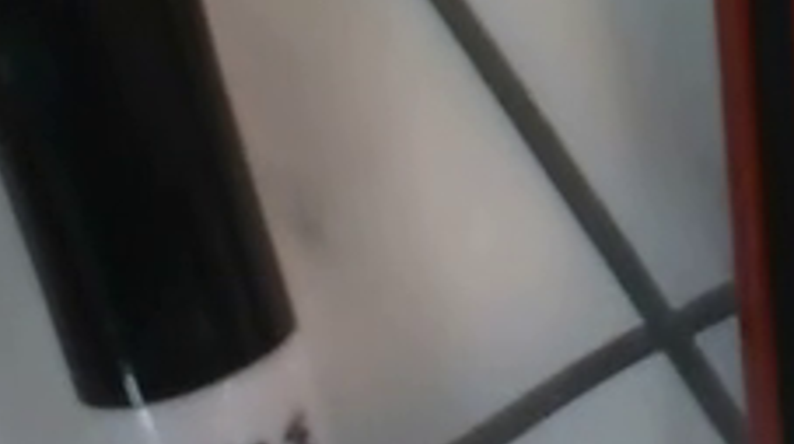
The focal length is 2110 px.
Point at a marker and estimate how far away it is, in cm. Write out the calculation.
Pixel: (71, 15)
Edge pixels: (74, 380), (293, 316)
Apparent size = √((293 − 74)² + (380 − 316)²) = 228 px
Real size ≈ 1.4 cm
Distance from the camera = focal length × real size / apparent size = 2110 × 1.4 / 228 = 13.0 cm
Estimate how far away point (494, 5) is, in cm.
14.0
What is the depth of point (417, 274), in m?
0.145
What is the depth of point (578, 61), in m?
0.141
